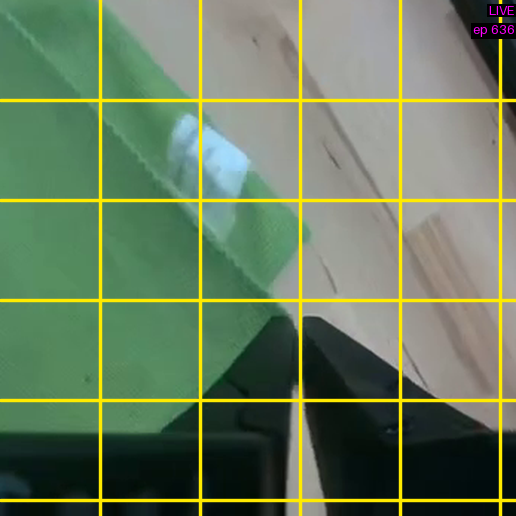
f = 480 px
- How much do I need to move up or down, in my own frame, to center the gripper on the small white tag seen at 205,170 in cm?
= up: 1.3
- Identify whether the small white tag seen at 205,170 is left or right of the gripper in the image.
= left
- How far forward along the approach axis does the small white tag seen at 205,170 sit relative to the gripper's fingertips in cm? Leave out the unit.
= 11.7
